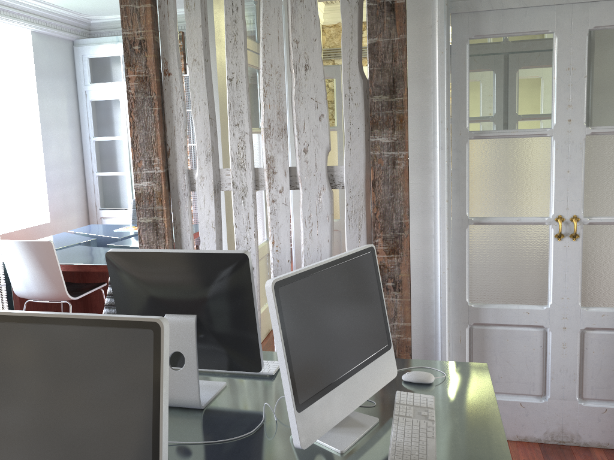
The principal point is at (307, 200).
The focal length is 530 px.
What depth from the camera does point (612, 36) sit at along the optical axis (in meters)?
2.33

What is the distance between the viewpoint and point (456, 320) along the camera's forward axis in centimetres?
263

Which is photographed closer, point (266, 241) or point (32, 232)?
point (266, 241)

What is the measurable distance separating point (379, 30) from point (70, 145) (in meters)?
4.99

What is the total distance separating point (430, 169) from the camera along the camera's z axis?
2518mm

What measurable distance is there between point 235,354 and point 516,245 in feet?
4.98

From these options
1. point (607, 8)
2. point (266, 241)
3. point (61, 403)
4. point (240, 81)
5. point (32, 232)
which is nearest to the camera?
point (61, 403)

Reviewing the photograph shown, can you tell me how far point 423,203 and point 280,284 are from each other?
1419mm

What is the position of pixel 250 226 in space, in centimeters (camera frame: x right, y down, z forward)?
(-30, 14, 280)

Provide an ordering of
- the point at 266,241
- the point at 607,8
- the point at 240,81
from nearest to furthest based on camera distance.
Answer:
the point at 607,8 < the point at 240,81 < the point at 266,241

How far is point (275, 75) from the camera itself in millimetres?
2666

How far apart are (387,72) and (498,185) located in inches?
29.7

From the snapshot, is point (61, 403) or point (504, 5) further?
point (504, 5)

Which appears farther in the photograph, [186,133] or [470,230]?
[186,133]

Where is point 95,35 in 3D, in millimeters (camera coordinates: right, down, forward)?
(-2630, -2053, 6586)

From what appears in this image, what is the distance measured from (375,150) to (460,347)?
1.07 m

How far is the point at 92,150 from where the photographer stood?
6518 millimetres

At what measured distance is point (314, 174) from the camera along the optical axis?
2.69 metres

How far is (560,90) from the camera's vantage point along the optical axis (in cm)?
239

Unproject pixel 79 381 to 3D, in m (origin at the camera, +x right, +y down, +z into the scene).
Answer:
(-0.45, 0.36, 1.06)

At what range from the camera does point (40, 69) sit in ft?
19.2

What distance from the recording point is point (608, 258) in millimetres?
2454

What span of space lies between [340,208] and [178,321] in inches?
138
